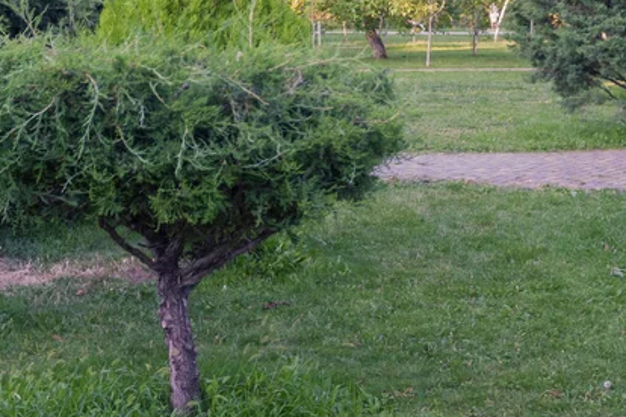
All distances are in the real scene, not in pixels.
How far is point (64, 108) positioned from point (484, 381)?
2723mm

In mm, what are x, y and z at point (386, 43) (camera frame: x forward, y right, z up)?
(57364, 4524, 10233)

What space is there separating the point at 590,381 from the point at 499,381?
47 centimetres

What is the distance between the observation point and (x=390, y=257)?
291 inches

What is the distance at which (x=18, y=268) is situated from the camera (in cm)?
700

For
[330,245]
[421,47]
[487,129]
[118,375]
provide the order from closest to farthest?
[118,375] → [330,245] → [487,129] → [421,47]

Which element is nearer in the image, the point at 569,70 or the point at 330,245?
the point at 330,245

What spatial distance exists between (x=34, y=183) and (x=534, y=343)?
3210 millimetres

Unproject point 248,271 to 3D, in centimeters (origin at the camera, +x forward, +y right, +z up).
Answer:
(687, -48, -46)

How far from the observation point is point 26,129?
3.33m

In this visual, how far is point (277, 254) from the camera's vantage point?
22.9ft

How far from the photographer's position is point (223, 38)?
498 centimetres

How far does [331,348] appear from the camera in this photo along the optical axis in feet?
17.7

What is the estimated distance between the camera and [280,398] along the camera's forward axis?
4.18 m

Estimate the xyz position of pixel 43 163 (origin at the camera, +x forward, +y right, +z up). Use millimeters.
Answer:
(3421, -1008, 166)

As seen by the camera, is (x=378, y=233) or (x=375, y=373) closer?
(x=375, y=373)

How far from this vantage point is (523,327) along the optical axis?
19.0ft

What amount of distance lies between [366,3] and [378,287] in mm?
30014

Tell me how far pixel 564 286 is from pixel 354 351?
1.97 m

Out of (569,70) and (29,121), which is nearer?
(29,121)

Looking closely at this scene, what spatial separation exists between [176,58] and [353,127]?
74 cm

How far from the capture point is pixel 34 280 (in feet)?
21.9

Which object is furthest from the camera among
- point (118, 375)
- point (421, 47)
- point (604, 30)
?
point (421, 47)
